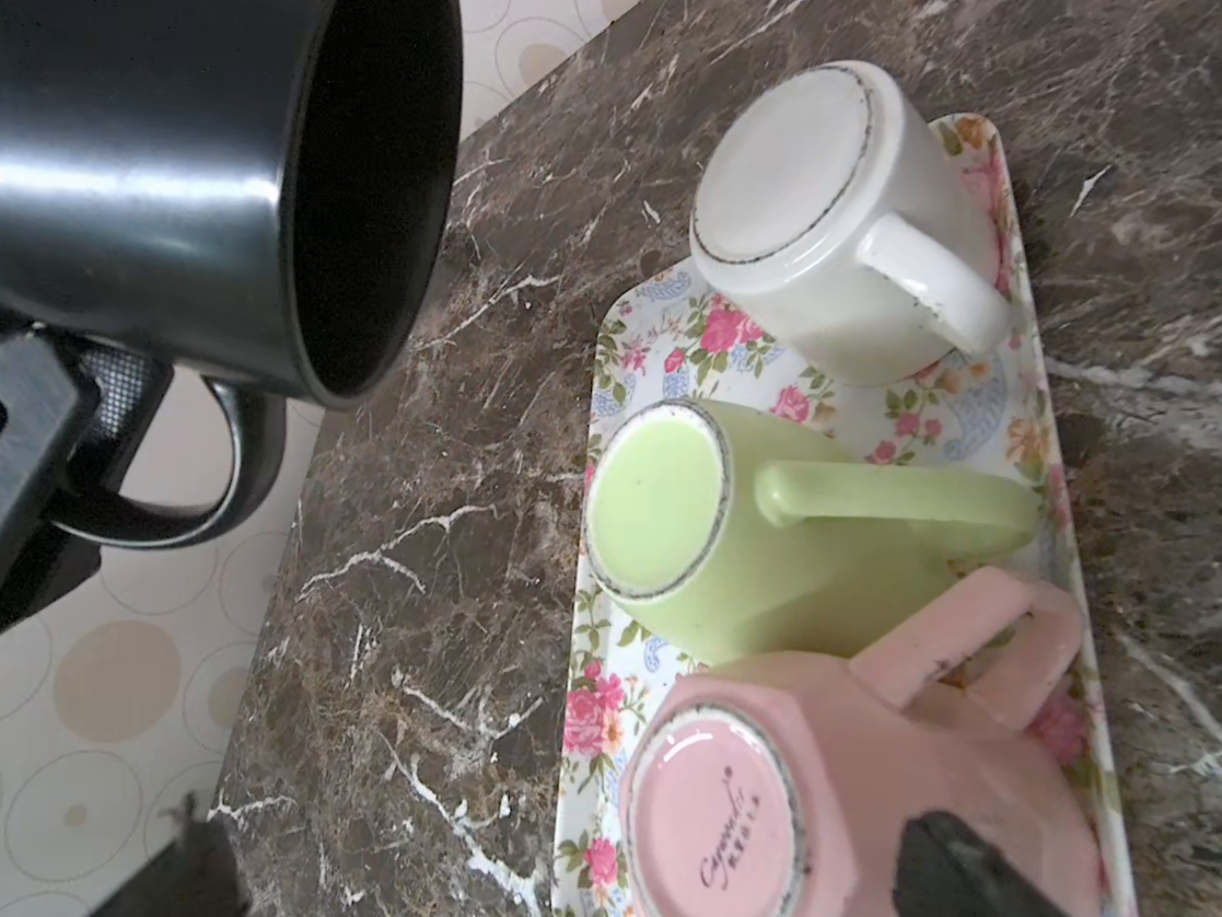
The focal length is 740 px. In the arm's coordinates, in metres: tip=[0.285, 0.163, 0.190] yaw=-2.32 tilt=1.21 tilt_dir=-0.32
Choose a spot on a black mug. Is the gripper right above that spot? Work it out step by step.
Black mug: pixel (59, 61)
Where the gripper would land: (847, 878)
Offset right in the picture ≈ -0.010 m
Offset up in the picture ≈ 0.084 m
Picture right, in the arm's axes = (cos(yaw), sin(yaw)) = (cos(-2.32), sin(-2.32)) = (-0.681, -0.732)
Picture up, in the arm's axes = (-sin(yaw), cos(yaw)) = (0.732, -0.681)
Move = offset right × picture right + offset up × picture up = -0.010 × (-0.681, -0.732) + 0.084 × (0.732, -0.681) = (0.068, -0.050) m
Goal = tip + move = (0.285, 0.163) + (0.068, -0.050) = (0.353, 0.113) m
Distance to move = √(0.068² + (-0.050)²) = 0.084 m
Lined up (within 0.02 m)? 0.084 ≥ 0.02, so no
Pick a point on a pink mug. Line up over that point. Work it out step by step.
Pink mug: pixel (796, 750)
Where the gripper would land: (847, 878)
Offset right in the picture ≈ -0.007 m
Offset up in the picture ≈ 0.021 m
Picture right, in the arm's axes = (cos(yaw), sin(yaw)) = (cos(-2.32), sin(-2.32)) = (-0.681, -0.732)
Picture up, in the arm's axes = (-sin(yaw), cos(yaw)) = (0.732, -0.681)
Move = offset right × picture right + offset up × picture up = -0.007 × (-0.681, -0.732) + 0.021 × (0.732, -0.681) = (0.020, -0.009) m
Goal = tip + move = (0.285, 0.163) + (0.020, -0.009) = (0.305, 0.154) m
Distance to move = √(0.020² + (-0.009)²) = 0.022 m
Lined up before moving (within 0.02 m)? 0.022 ≥ 0.02, so no
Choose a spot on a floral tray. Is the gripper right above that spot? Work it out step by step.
Floral tray: pixel (679, 344)
Where the gripper would land: (847, 878)
Offset right in the picture ≈ -0.108 m
Offset up in the picture ≈ 0.232 m
Picture right, in the arm's axes = (cos(yaw), sin(yaw)) = (cos(-2.32), sin(-2.32)) = (-0.681, -0.732)
Picture up, in the arm's axes = (-sin(yaw), cos(yaw)) = (0.732, -0.681)
Move = offset right × picture right + offset up × picture up = -0.108 × (-0.681, -0.732) + 0.232 × (0.732, -0.681) = (0.243, -0.079) m
Goal = tip + move = (0.285, 0.163) + (0.243, -0.079) = (0.528, 0.084) m
Distance to move = √(0.243² + (-0.079)²) = 0.256 m
Lined up (within 0.02 m)? 0.256 ≥ 0.02, so no
